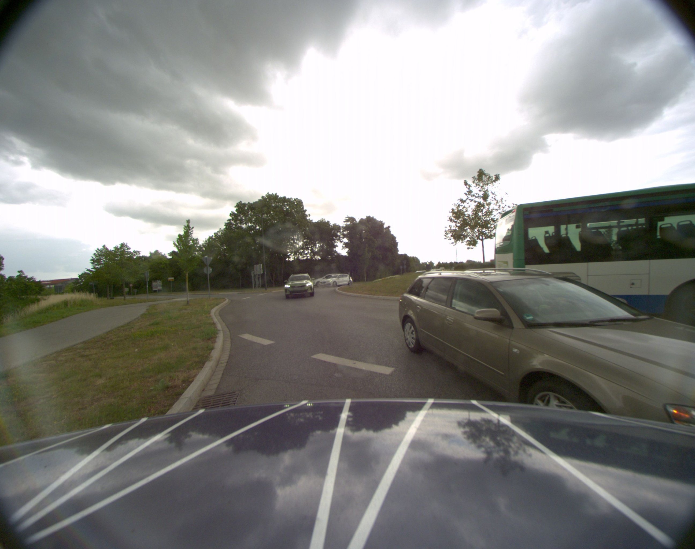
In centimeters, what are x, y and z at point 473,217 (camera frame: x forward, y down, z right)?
(1891, -460, 967)

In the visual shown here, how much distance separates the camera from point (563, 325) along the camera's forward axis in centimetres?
282

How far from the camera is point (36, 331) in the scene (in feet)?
30.7

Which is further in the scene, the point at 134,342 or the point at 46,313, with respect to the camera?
the point at 46,313

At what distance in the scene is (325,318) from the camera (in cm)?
881

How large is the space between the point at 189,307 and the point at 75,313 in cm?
752

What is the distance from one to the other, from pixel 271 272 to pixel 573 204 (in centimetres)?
4300

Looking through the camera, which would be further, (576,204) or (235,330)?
(235,330)

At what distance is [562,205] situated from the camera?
221 inches

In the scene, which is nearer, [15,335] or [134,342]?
[134,342]

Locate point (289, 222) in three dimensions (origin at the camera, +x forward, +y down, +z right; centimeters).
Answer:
(4304, -958, -1051)

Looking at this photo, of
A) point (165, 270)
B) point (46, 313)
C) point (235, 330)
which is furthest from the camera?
point (165, 270)

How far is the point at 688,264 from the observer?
4829mm

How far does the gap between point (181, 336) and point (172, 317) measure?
5005mm

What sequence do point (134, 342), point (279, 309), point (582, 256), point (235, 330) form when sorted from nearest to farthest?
point (582, 256)
point (134, 342)
point (235, 330)
point (279, 309)

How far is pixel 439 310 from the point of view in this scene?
4.15 meters

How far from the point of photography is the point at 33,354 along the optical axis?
230 inches

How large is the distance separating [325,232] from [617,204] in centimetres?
4397

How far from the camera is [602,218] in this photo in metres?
5.44

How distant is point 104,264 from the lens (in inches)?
1131

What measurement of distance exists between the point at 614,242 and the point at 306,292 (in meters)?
13.0

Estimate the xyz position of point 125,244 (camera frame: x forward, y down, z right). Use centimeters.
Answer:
(2586, -344, -2367)

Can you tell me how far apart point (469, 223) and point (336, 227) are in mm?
31813
